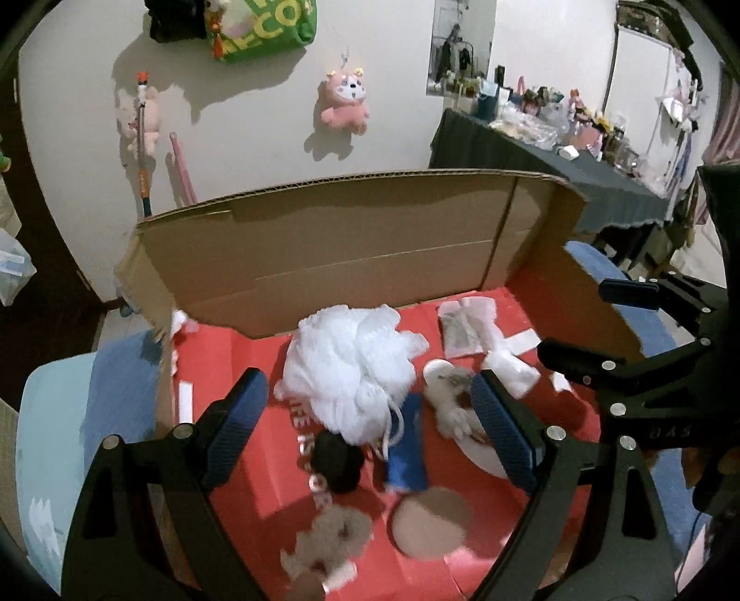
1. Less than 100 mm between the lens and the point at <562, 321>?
no
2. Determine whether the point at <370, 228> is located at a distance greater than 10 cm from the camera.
yes
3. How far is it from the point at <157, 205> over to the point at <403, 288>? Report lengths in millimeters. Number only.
1131
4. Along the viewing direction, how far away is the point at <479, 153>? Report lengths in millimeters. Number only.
861
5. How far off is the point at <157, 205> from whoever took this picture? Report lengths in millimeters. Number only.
877
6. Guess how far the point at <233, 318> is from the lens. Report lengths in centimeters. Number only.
21.2
